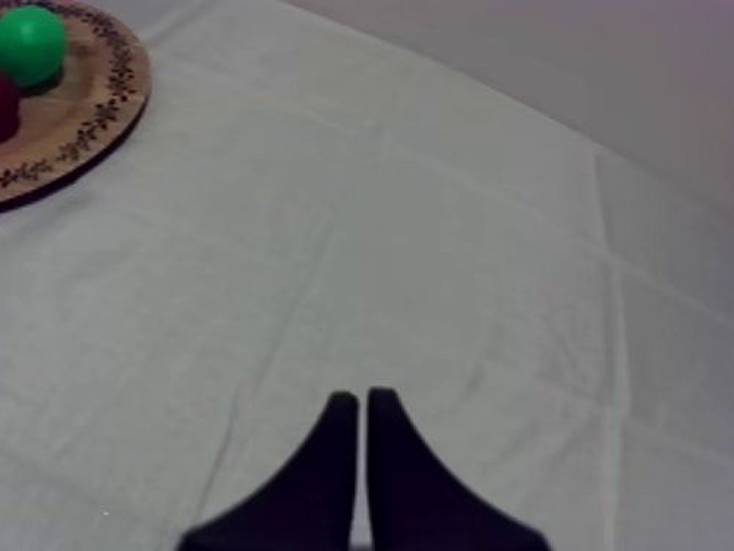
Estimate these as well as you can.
Q1. does point [136, 235] sit further than 610 millimeters away from the lens
A1. No.

Q2. For this image, determine the depth of point [236, 350]. Reply in plain English.
A2. Roughly 305 millimeters from the viewpoint.

Q3. Quick one: depth of point [141, 57]? Reply in plain English.
A3. About 455 millimeters.

Q4. Distance, point [236, 350] to point [136, 235]? Reply in plain English.
A4. Close to 110 millimeters.

Q5. Identify whichever of point [292, 56] and point [334, 471] lies farther from the camera. Reply in plain English.
A5. Point [292, 56] is deeper.

Q6. Do you think point [56, 131] or point [8, 459] is closer to the camera? Reply in plain English.
A6. Point [8, 459] is in front.

